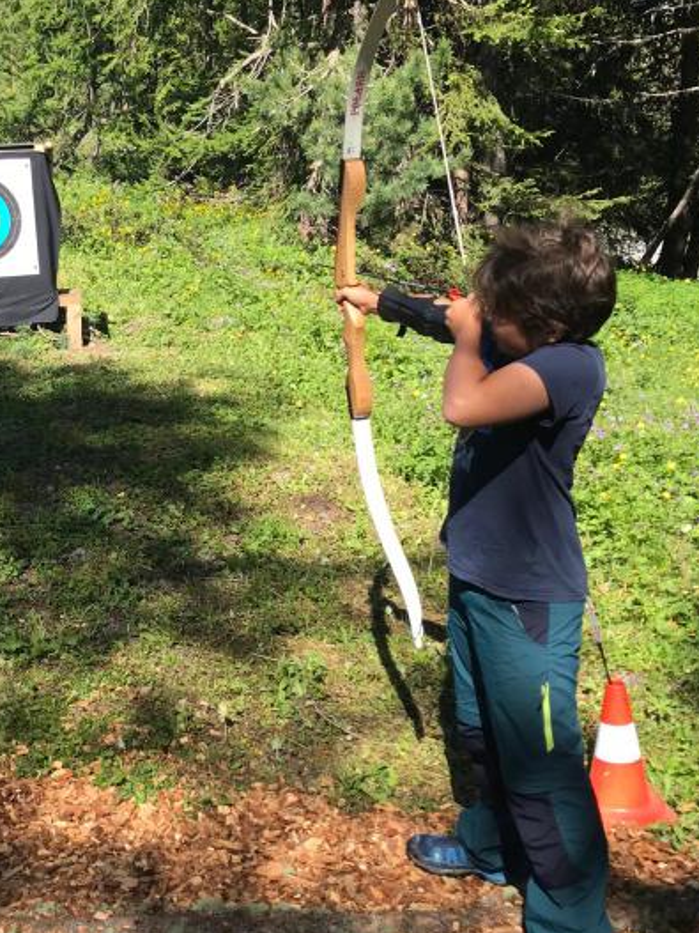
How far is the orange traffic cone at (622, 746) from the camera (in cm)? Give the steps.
Edges: (608, 679), (662, 824)
Actual size ≈ 40.8 cm
Size in the image = √((662 − 608)² + (824 − 679)²) = 155 px
Focal length ≈ 1040 px
Distance from the camera = focal length × actual size ÷ size in the image = 1040 × 40.8 ÷ 155 = 273.8 cm
